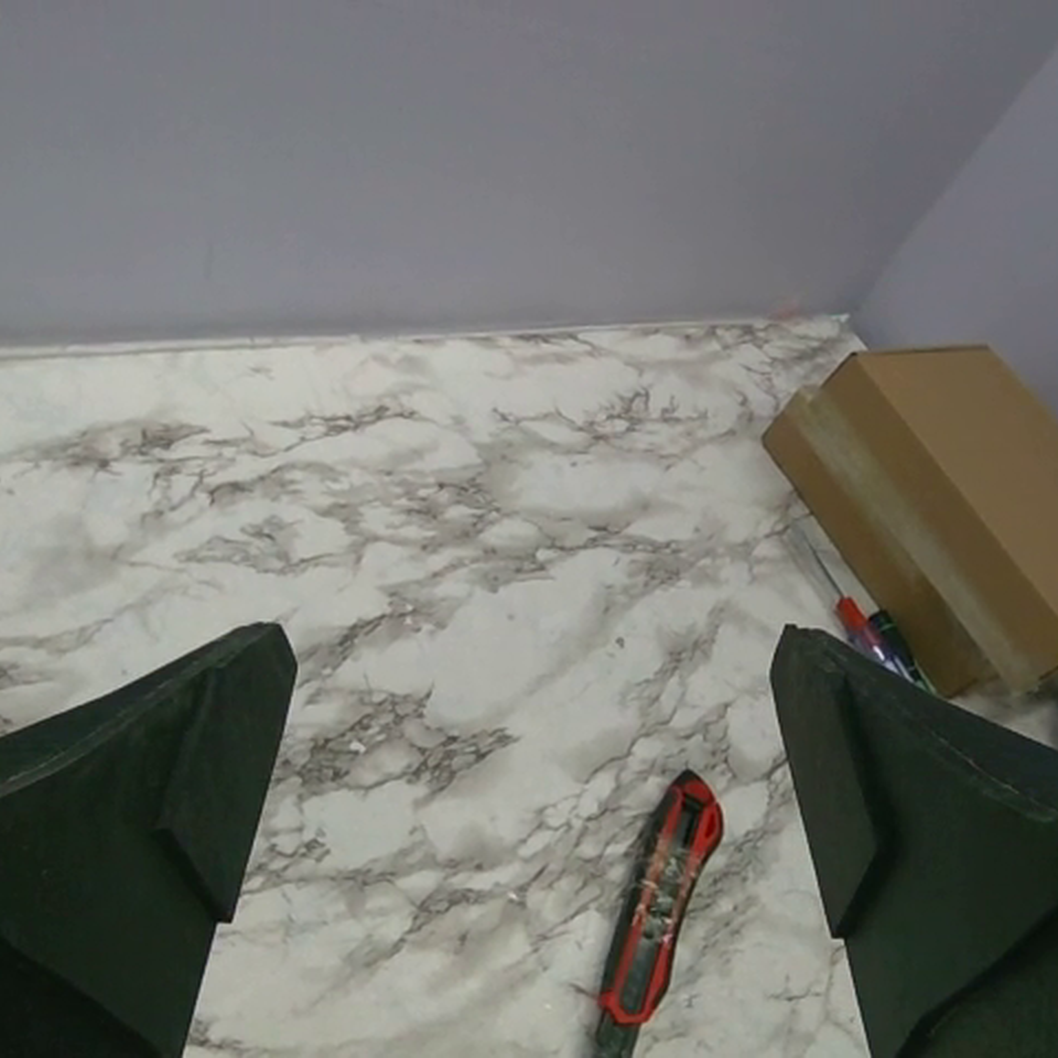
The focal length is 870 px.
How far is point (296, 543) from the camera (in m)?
0.53
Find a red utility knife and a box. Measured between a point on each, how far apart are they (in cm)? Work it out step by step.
Red utility knife: pixel (686, 825), depth ≈ 48.6 cm
Box: pixel (962, 501), depth ≈ 58.5 cm
Offset in the image plane ≈ 27.4 cm
Depth offset = 58.5 − 48.6 = 9.9 cm
Distance = √(offset in the image plane² + depth offset²) = √(27.4² + 9.9²) = 29.1 cm
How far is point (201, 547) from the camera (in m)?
0.50
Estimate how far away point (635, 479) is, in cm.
66.5
